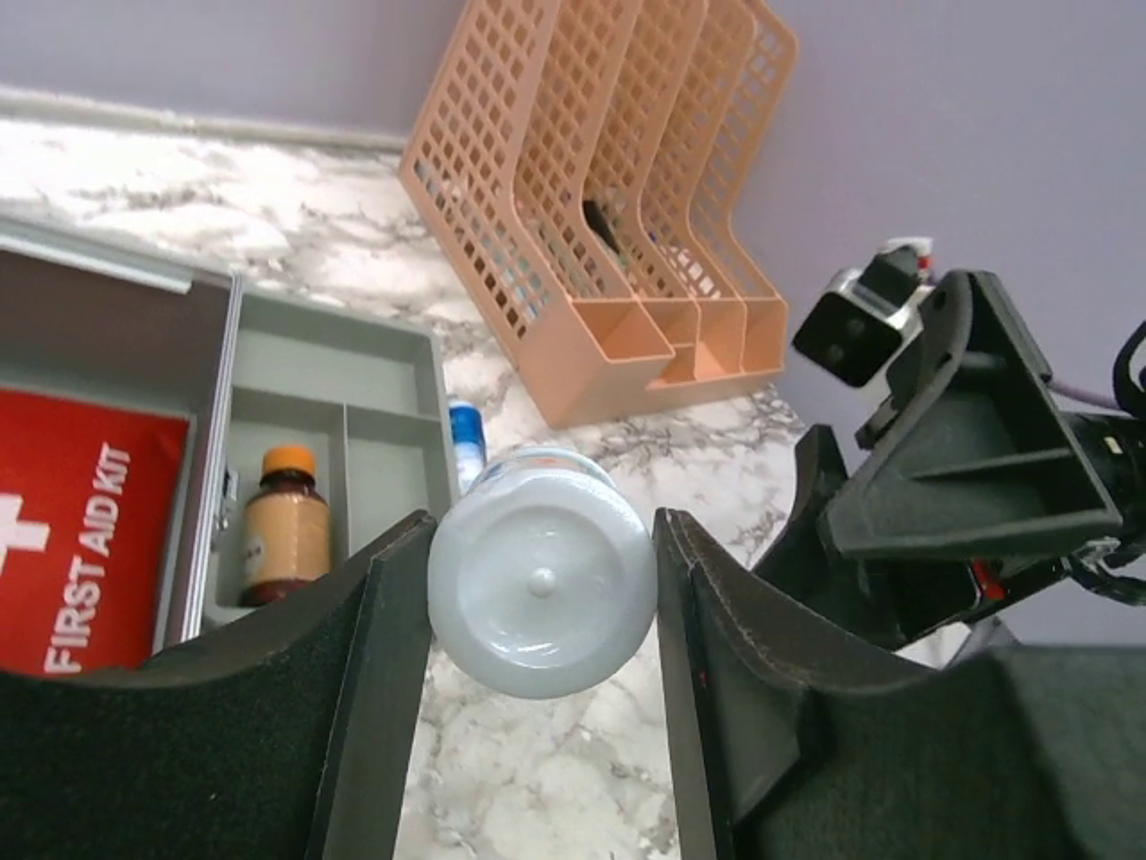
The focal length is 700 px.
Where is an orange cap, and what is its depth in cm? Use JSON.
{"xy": [296, 457], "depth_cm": 39.8}
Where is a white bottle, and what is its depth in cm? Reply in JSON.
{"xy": [543, 563], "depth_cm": 13.2}
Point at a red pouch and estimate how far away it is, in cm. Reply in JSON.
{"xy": [90, 473], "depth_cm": 33.2}
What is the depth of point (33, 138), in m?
0.483
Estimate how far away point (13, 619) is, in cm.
28.4
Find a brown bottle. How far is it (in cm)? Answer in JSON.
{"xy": [289, 515], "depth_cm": 36.5}
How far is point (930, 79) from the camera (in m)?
0.684
